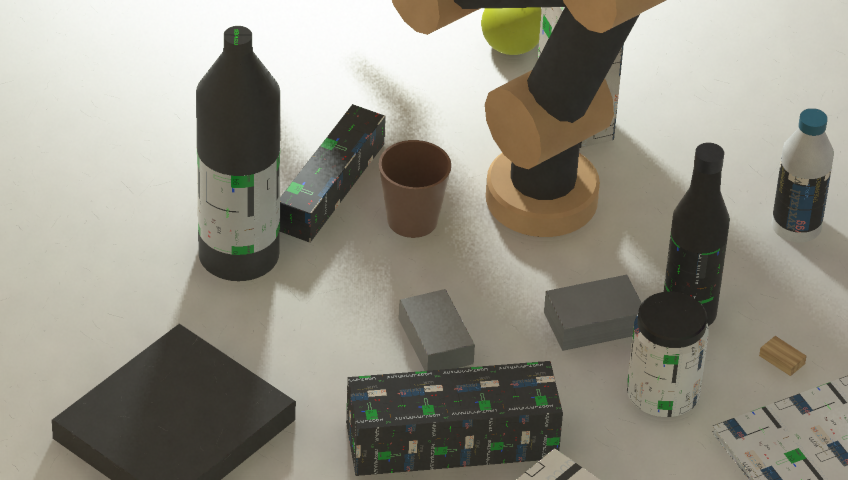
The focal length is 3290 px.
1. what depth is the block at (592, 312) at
approx. 11.5 feet
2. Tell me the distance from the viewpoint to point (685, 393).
approx. 11.2 feet
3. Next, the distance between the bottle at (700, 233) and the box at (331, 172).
approx. 1.4 feet
